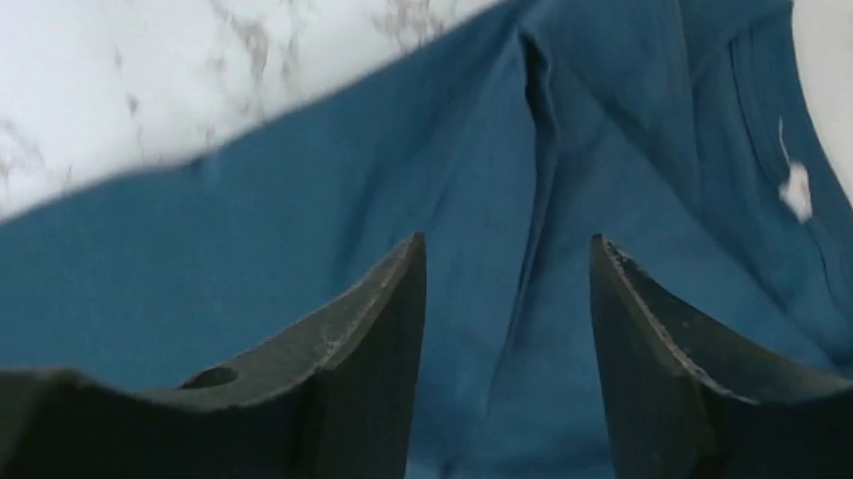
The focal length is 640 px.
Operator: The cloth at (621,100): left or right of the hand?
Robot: Right.
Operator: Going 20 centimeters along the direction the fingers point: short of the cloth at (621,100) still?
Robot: No.
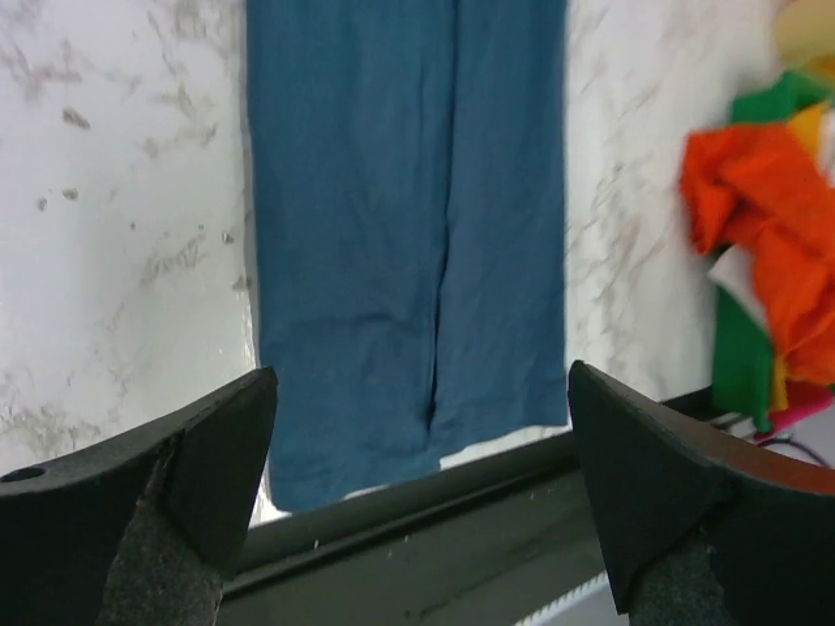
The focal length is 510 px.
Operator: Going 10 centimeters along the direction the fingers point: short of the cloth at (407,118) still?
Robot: Yes.
